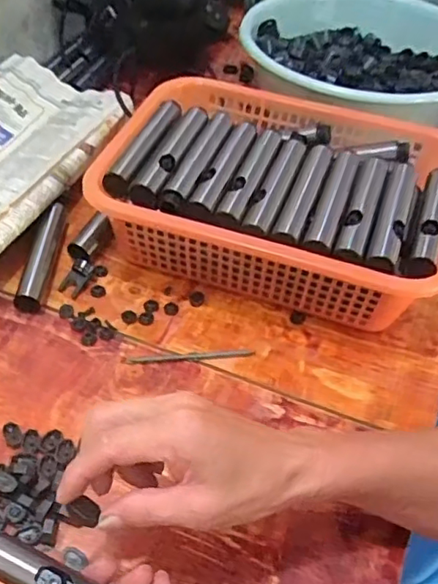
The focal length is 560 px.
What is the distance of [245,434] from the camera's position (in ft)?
1.047

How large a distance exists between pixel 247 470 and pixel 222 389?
0.197 m

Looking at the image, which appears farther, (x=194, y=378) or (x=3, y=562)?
(x=194, y=378)

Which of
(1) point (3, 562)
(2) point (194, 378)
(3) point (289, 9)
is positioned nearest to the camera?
(1) point (3, 562)

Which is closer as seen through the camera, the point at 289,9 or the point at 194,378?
the point at 194,378

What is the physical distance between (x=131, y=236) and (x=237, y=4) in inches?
23.45

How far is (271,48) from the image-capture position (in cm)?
78.9

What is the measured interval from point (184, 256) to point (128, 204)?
77 mm

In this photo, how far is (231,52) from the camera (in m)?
0.948

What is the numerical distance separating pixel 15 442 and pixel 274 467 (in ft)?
0.760

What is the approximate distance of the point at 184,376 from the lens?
510mm

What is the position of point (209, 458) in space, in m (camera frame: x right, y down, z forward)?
(-0.005, 0.092, 0.298)

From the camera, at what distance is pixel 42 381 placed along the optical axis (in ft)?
1.597

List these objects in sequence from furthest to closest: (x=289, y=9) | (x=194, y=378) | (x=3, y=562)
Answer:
(x=289, y=9) → (x=194, y=378) → (x=3, y=562)

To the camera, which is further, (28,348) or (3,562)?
(28,348)

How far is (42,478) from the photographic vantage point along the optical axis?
40.2 centimetres

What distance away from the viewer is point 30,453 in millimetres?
426

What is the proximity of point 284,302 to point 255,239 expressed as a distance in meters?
0.091

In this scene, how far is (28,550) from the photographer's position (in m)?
0.310

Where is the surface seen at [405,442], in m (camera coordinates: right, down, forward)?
(0.122, 0.101, 0.367)

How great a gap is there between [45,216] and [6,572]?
39.4cm

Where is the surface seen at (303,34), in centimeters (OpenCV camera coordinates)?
(11.1, -33.7, 86.5)

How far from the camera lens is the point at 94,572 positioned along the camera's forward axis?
0.316 metres
